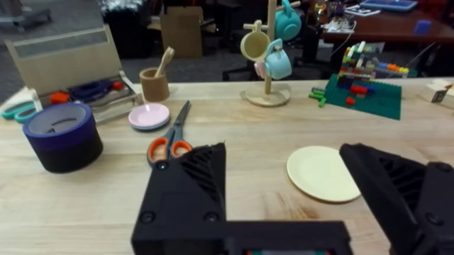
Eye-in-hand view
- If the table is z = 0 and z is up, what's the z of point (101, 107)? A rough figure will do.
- 26 millimetres
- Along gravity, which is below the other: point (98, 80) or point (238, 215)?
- point (238, 215)
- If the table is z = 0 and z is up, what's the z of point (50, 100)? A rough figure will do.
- 34 millimetres
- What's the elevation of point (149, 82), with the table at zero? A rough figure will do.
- 49 millimetres
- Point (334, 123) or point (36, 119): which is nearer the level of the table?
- point (334, 123)
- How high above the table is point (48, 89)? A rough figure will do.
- 52 millimetres
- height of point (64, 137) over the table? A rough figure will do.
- 64 millimetres
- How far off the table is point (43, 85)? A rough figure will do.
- 62 millimetres
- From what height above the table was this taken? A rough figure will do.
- 296 millimetres
